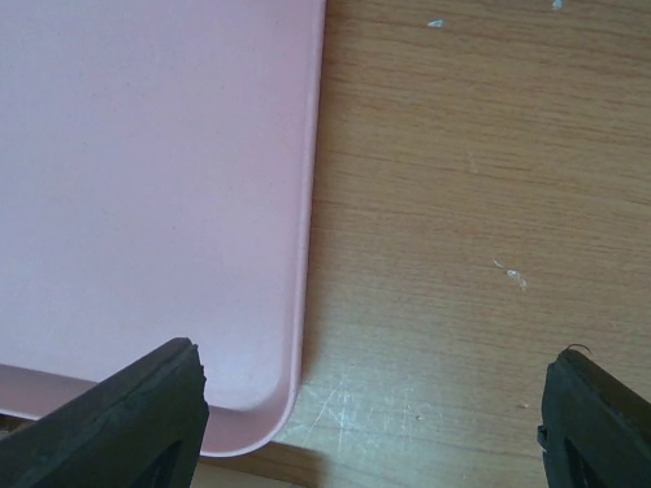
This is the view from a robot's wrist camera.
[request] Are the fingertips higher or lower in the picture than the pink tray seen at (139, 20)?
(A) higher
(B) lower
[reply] B
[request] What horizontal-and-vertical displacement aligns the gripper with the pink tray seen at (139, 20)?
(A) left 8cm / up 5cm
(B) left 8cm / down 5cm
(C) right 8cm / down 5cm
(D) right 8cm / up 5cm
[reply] A
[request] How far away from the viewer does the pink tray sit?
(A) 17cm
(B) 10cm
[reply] A
